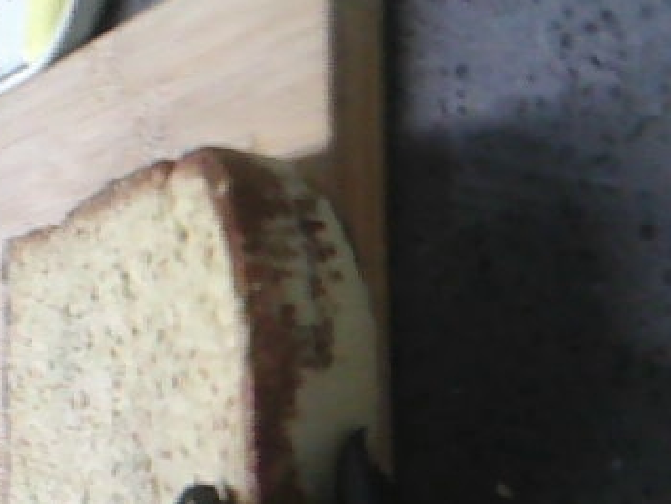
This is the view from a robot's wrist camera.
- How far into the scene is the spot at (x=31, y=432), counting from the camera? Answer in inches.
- 7.4 inches
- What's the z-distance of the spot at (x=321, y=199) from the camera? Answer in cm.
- 12.7 centimetres
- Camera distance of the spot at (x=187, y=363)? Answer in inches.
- 4.8 inches
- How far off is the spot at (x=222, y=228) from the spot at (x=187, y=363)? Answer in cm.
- 1.9 centimetres
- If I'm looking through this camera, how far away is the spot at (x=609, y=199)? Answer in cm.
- 15.7 centimetres
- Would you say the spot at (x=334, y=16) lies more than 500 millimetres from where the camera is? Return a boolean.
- False
